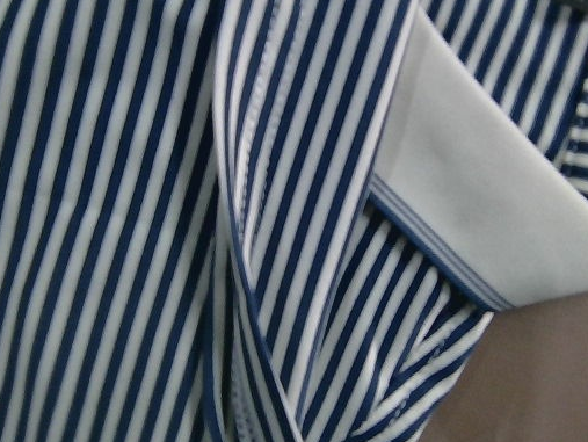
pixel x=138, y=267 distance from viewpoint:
136 millimeters
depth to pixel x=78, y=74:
130 millimeters
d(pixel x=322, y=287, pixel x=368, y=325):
21 millimeters
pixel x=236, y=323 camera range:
133 millimeters
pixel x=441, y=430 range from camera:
159 millimeters
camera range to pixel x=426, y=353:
151 millimeters
